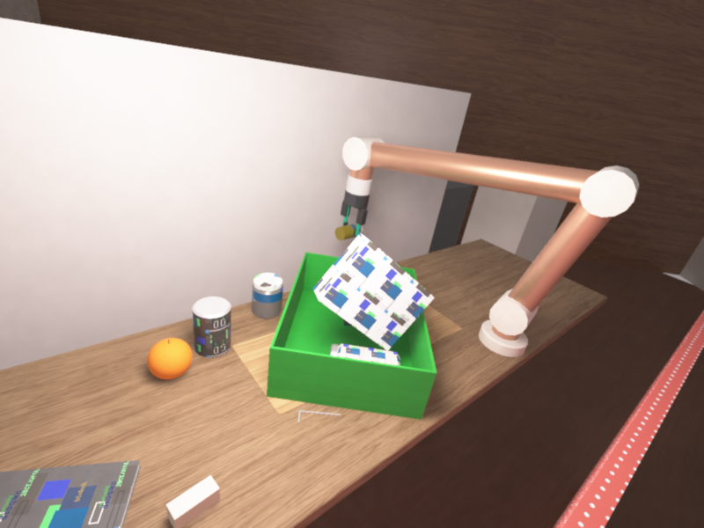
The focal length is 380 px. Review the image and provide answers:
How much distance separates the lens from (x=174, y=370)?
69.4 centimetres

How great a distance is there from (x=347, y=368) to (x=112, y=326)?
75.5 cm

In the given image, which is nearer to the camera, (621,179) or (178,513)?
(178,513)

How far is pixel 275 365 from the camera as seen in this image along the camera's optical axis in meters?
0.682

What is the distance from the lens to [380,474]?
58.57 inches

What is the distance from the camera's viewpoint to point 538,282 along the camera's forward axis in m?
0.858

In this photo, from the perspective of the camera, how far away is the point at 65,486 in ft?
1.690

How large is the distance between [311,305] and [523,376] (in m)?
1.659

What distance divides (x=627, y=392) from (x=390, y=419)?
6.993ft

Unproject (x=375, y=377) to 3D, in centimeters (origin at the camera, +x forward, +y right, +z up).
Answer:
(68.3, 4.2, -20.7)

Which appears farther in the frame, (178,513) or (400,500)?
(400,500)

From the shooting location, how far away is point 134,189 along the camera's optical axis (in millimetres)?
930

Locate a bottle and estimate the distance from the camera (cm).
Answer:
(347,231), 117.0 cm

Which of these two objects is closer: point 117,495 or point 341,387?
point 117,495

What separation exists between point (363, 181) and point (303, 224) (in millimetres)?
323

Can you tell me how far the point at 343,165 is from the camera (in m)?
1.323

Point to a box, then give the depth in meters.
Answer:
(193, 502), 0.508 meters

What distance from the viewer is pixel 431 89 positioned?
4.701 ft

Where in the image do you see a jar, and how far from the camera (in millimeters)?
[267, 296], 895 millimeters

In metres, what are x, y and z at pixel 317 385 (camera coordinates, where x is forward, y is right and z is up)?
(0.698, -0.064, -0.224)
